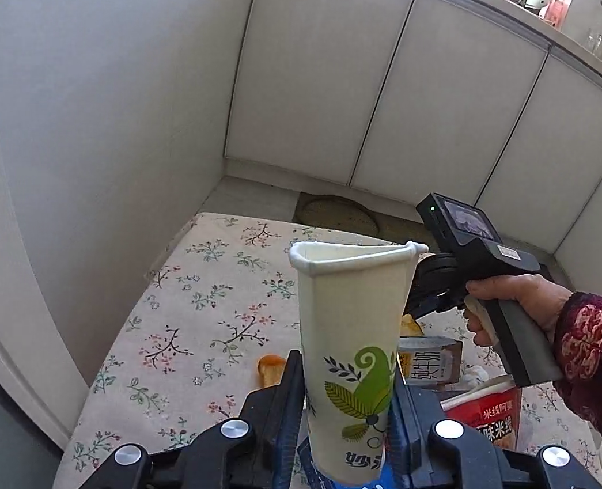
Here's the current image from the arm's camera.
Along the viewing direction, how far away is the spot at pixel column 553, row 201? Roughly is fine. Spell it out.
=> ninety-six centimetres
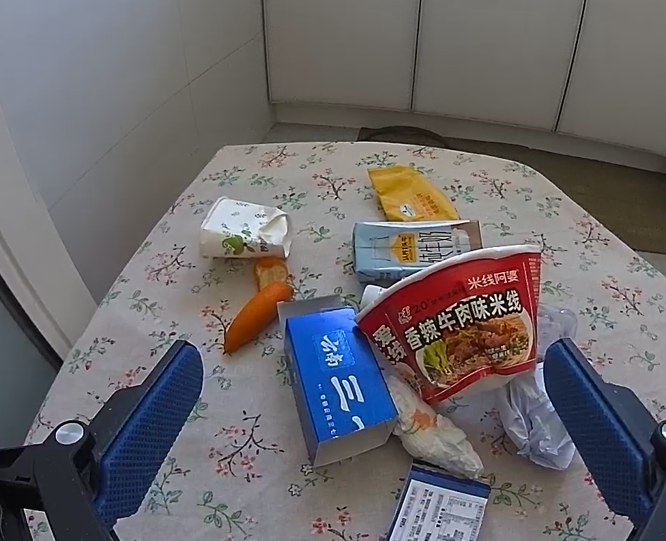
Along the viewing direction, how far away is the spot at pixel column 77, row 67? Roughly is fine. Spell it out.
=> forty-two centimetres
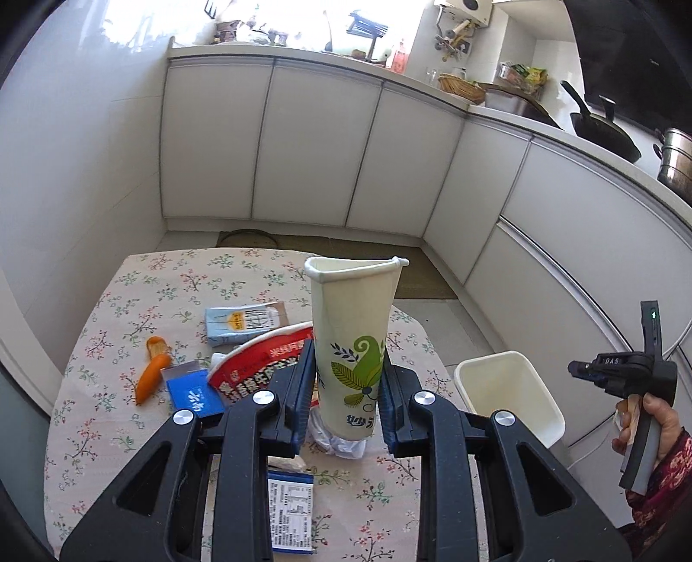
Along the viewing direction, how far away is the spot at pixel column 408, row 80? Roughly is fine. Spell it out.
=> seventy-seven centimetres
